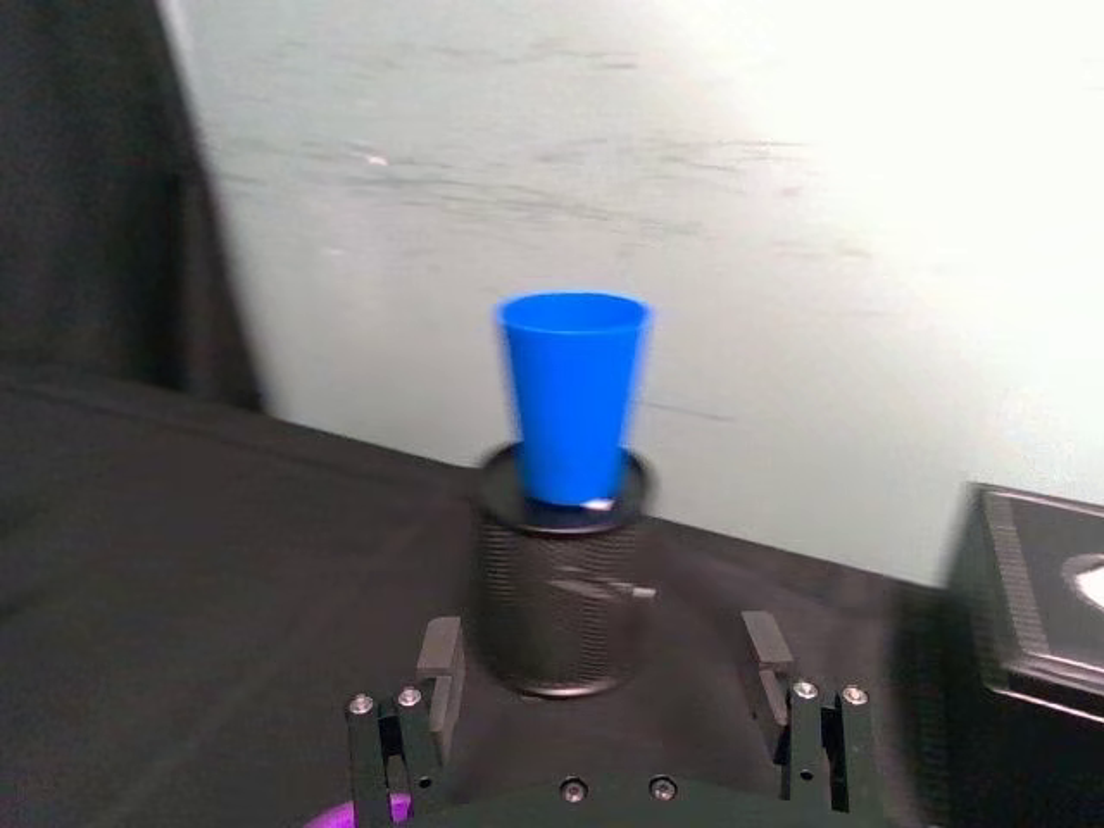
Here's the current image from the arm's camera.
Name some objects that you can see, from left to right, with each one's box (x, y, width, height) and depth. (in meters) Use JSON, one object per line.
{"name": "black mesh cylinder", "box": [473, 447, 179, 250], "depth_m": 0.295}
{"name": "blue plastic cup", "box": [499, 293, 151, 212], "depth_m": 0.259}
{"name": "black box", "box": [944, 486, 160, 342], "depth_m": 0.236}

